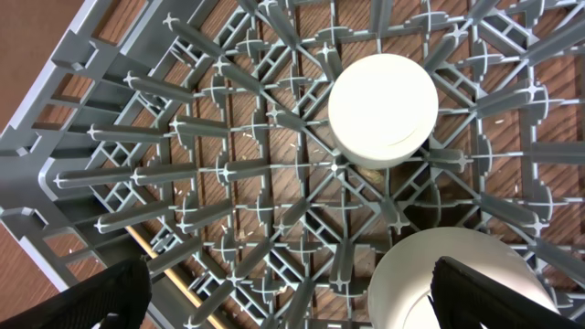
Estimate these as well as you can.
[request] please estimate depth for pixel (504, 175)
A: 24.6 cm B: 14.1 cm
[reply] A
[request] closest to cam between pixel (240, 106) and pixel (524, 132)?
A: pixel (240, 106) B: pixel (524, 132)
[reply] B
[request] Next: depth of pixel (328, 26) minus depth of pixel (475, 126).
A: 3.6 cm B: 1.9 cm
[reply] A
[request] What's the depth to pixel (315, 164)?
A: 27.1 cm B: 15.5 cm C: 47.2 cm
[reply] A
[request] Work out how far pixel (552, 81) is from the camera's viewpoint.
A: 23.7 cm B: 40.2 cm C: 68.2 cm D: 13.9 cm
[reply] A
